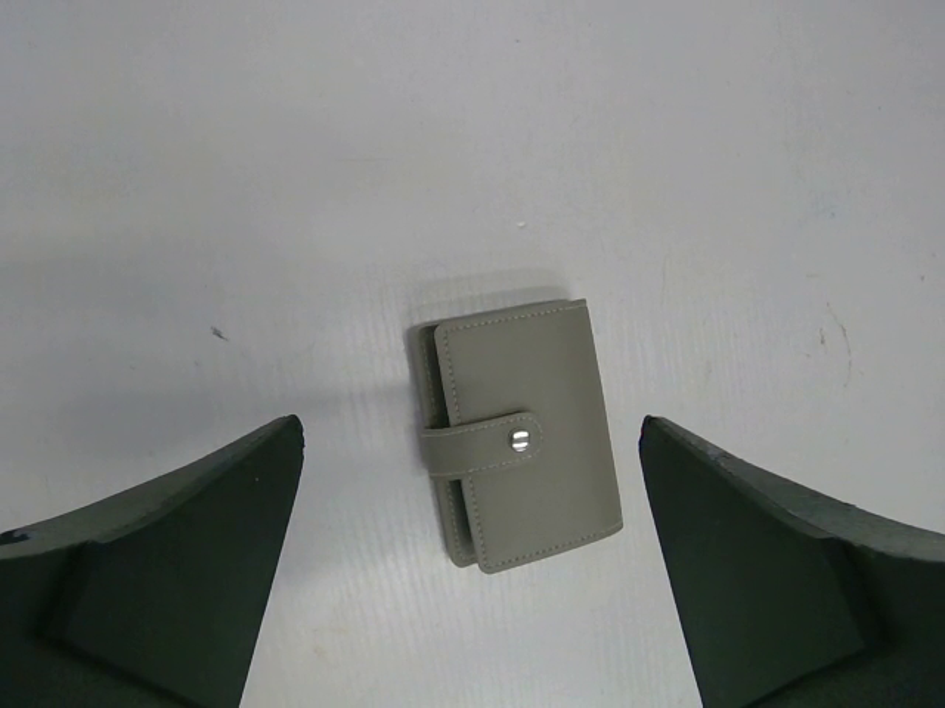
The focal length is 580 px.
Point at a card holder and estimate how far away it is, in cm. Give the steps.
Location: (513, 438)
Opposite edges: (493, 311), (536, 559)
Apparent size = √((536 − 493)² + (559 − 311)²) = 252 px
Actual size ≈ 10.4 cm
Depth = focal length × actual size / apparent size = 580 × 10.4 / 252 = 23.9 cm
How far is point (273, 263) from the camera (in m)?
0.226
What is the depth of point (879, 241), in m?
0.319
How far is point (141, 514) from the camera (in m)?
0.086
